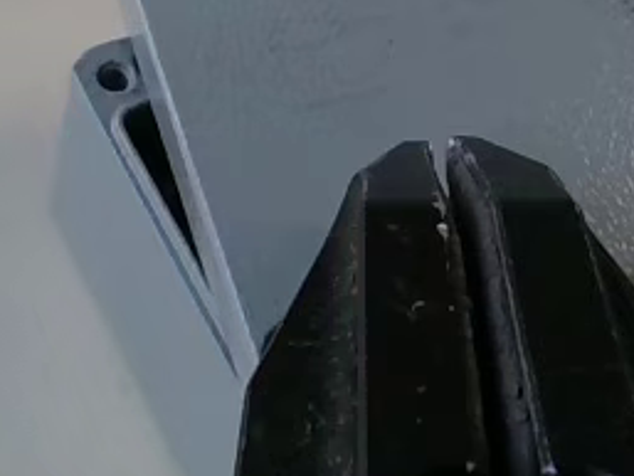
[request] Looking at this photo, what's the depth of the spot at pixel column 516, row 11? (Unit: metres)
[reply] Depth: 0.122 m.
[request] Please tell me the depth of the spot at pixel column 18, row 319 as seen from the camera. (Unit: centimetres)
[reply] Somewhere near 15.4 cm.
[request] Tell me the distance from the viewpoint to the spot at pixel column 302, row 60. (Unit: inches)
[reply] Estimated at 4.6 in.
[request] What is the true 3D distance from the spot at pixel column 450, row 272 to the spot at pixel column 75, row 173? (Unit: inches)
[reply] They're about 4.2 in apart.
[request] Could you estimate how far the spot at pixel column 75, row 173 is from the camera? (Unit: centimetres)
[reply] Its depth is about 16.5 cm.
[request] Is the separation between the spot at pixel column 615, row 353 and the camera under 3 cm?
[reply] no
